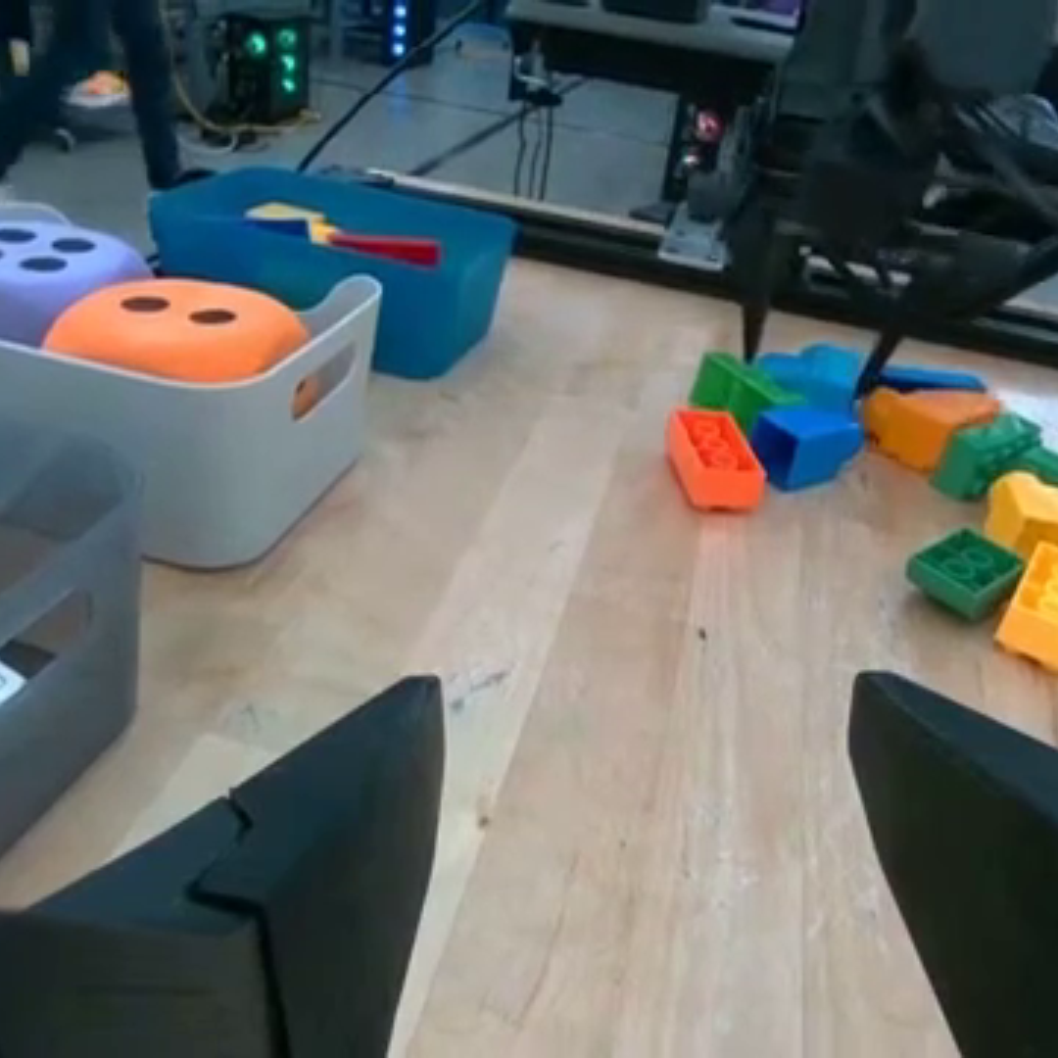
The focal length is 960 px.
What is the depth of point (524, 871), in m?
0.281
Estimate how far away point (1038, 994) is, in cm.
7.1
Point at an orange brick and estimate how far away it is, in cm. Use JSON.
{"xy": [1053, 618], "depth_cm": 38.4}
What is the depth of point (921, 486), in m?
0.513
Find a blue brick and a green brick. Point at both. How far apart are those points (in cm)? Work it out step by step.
Blue brick: at (803, 442), depth ≈ 47.2 cm
Green brick: at (962, 571), depth ≈ 41.0 cm
Offset in the image plane ≈ 8.1 cm
Depth offset = 47.2 − 41.0 = 6.2 cm
Distance = √(offset in the image plane² + depth offset²) = √(8.1² + 6.2²) = 10.2 cm
